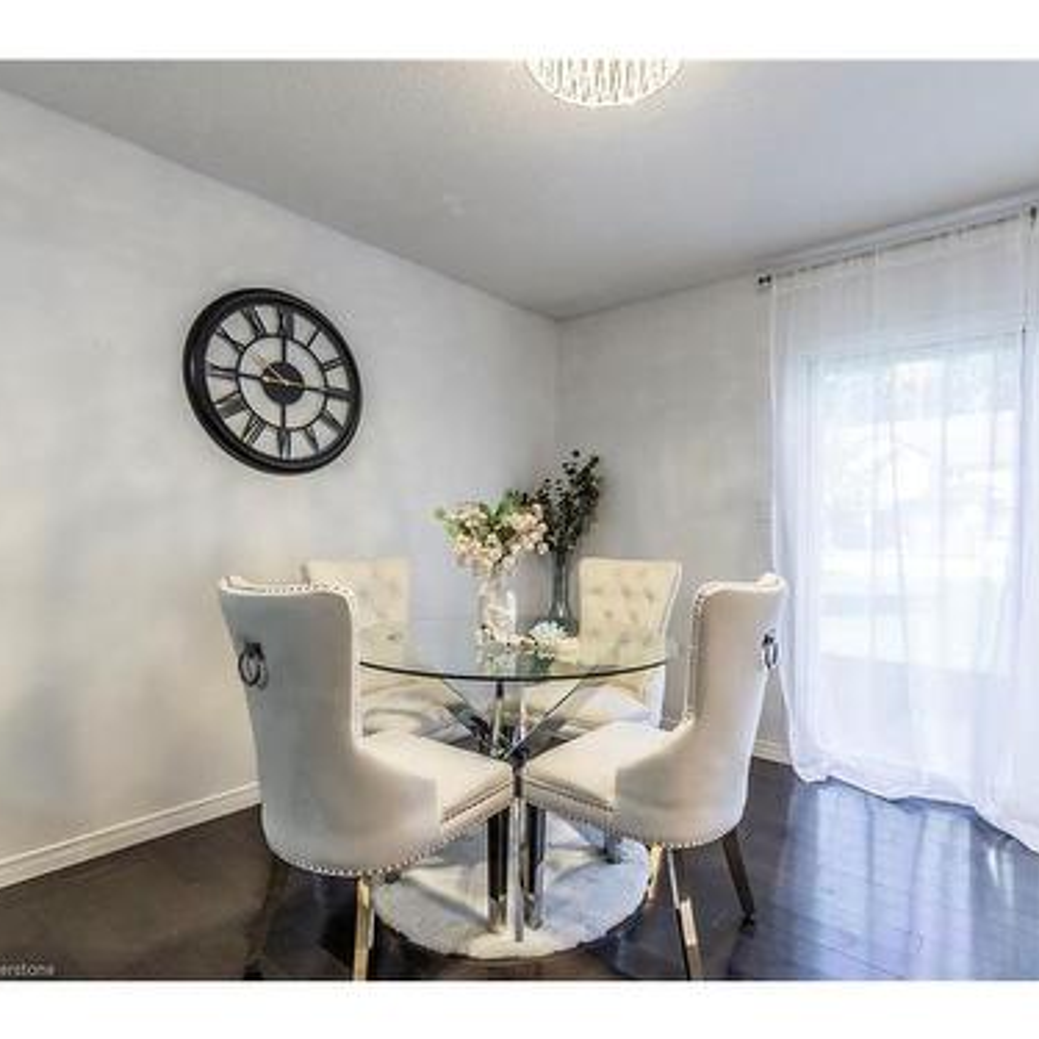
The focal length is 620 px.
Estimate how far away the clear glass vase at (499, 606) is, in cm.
226.8
